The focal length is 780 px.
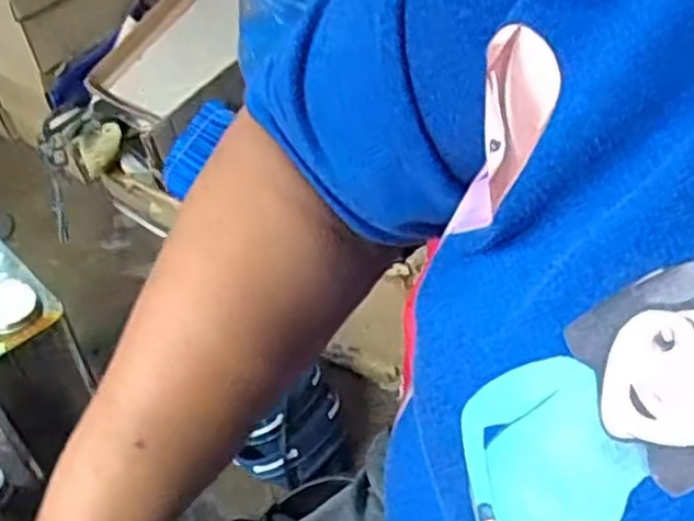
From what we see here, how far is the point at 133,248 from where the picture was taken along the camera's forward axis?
1.081 m

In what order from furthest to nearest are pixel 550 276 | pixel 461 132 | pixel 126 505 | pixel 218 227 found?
pixel 218 227 → pixel 126 505 → pixel 461 132 → pixel 550 276

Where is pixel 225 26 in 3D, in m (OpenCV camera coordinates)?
(-0.172, -0.324, 1.149)

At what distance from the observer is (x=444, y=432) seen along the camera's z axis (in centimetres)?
20.7

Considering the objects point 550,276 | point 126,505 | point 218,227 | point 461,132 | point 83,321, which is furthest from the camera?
point 83,321

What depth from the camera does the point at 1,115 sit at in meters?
1.184

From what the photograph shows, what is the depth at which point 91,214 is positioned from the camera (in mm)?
1136

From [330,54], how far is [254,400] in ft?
0.448

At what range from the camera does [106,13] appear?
106.4 centimetres

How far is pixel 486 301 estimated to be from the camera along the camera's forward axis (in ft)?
0.650

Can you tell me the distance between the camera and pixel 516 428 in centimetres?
18.3

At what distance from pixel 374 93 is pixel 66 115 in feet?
2.773

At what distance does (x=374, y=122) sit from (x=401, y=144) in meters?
0.012

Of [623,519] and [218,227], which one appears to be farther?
[218,227]

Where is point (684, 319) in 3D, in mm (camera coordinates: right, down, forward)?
(70, 13, 163)

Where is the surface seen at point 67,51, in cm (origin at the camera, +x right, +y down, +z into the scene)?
(-36.1, -26.5, 104.5)

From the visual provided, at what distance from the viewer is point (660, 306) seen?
166mm

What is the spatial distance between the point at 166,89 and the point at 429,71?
37.26 inches

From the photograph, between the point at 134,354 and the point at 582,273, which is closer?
the point at 582,273

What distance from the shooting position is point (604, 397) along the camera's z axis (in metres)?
0.170

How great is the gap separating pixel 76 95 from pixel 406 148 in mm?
871

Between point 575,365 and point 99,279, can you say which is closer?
point 575,365

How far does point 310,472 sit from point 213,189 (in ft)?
1.796
